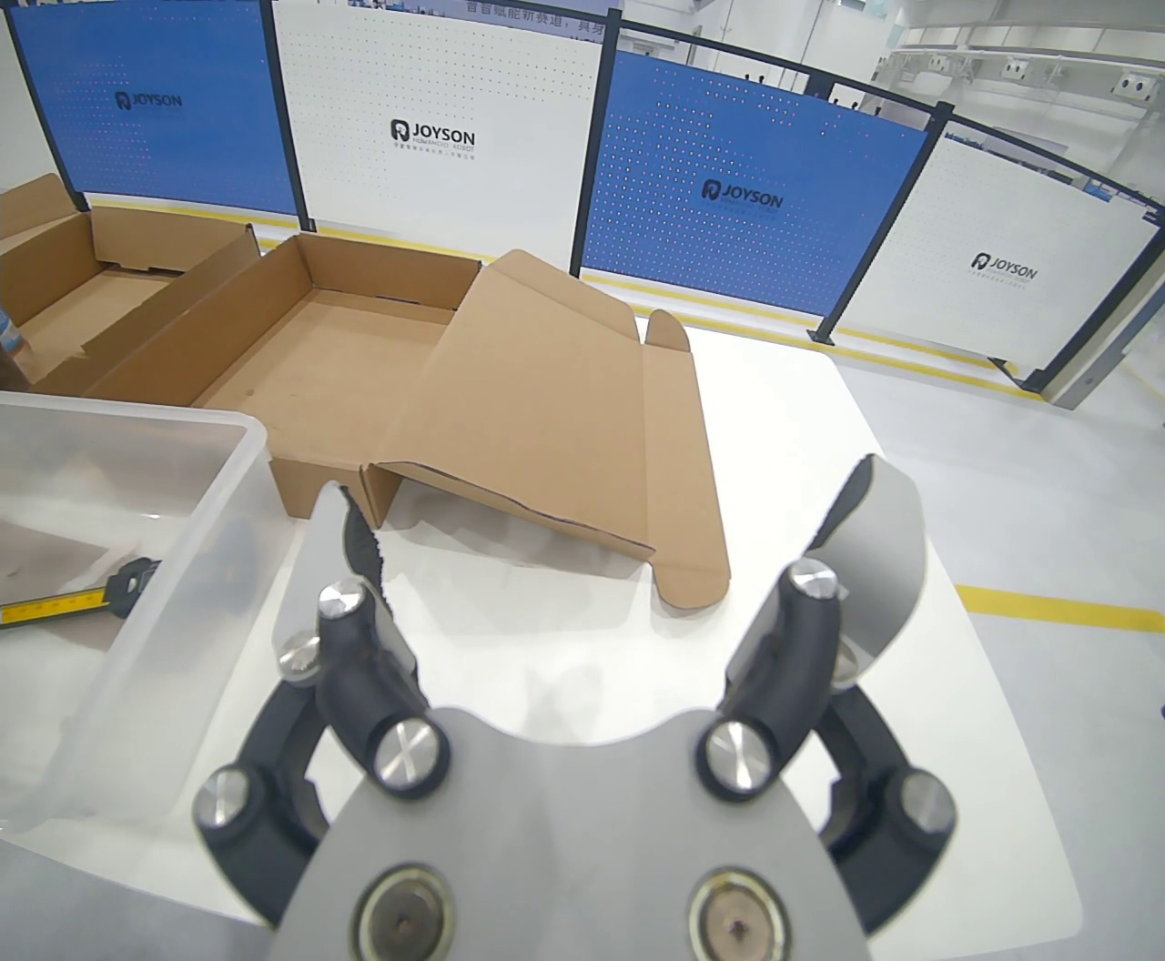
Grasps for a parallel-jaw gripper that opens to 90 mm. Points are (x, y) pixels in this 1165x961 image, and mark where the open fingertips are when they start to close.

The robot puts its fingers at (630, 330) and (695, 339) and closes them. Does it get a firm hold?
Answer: Yes

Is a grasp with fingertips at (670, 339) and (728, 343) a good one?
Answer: No

